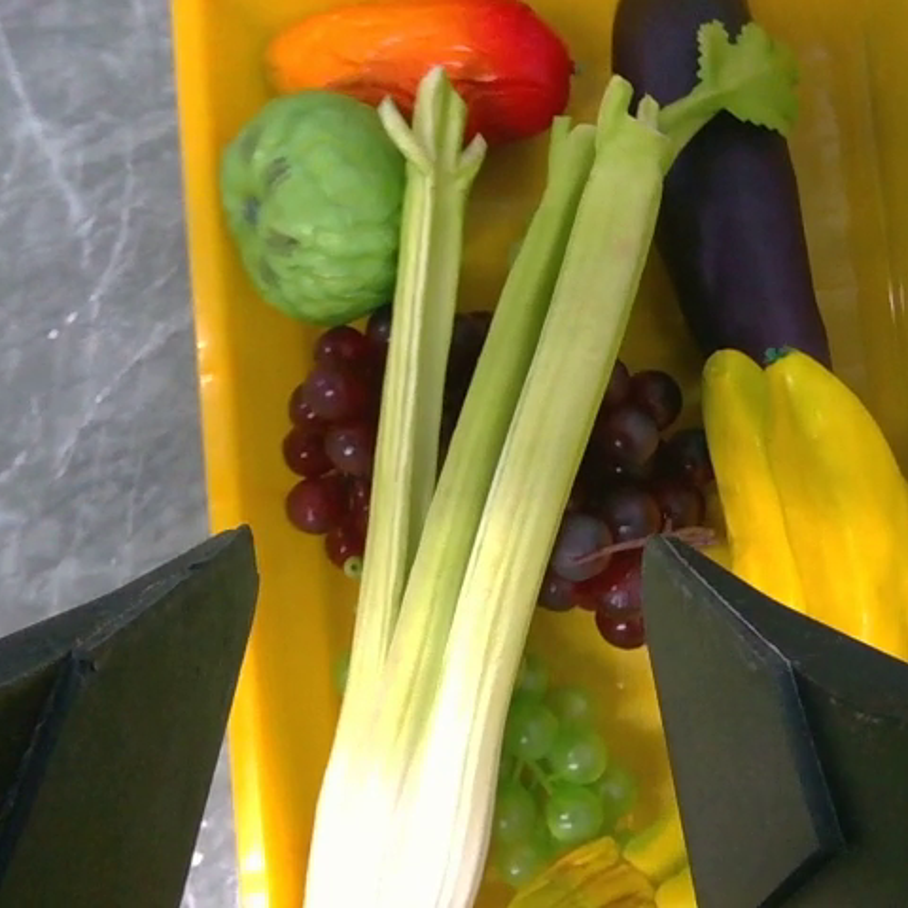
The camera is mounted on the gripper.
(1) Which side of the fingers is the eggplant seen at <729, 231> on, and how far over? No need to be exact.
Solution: 0.08 meters to the right
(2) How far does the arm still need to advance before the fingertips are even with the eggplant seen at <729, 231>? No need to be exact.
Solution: 0.14 meters
